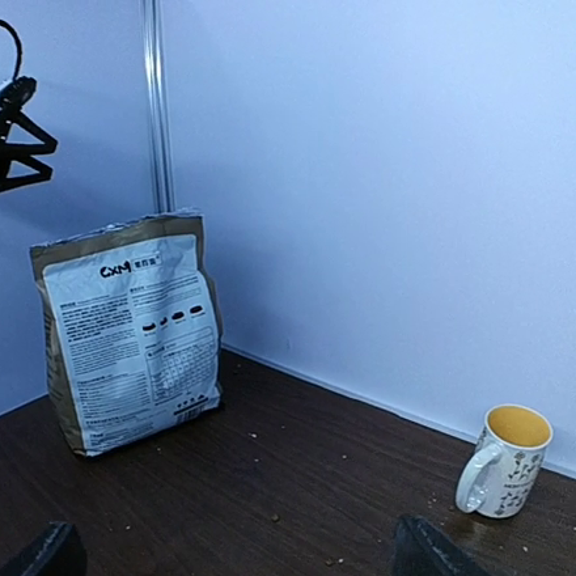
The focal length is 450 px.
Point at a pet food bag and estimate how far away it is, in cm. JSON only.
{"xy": [132, 320], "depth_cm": 57.4}
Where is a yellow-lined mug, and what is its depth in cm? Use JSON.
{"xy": [502, 470], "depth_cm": 41.0}
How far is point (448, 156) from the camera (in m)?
0.52
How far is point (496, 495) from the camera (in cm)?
42.2
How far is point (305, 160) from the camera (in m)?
0.68
